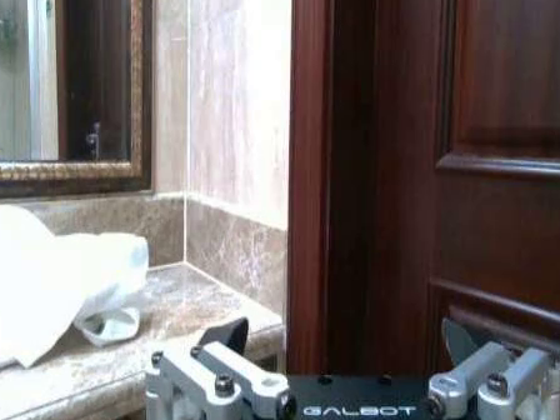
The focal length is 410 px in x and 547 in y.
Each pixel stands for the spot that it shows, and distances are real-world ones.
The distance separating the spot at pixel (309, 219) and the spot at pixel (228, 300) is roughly 225 millimetres.
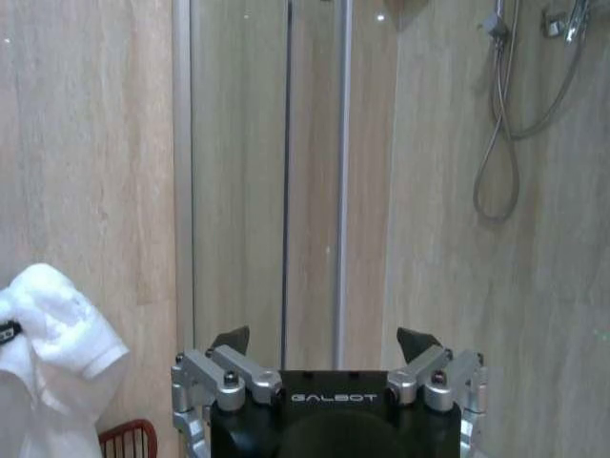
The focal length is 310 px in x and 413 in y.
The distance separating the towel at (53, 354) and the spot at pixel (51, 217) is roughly 211 millimetres.
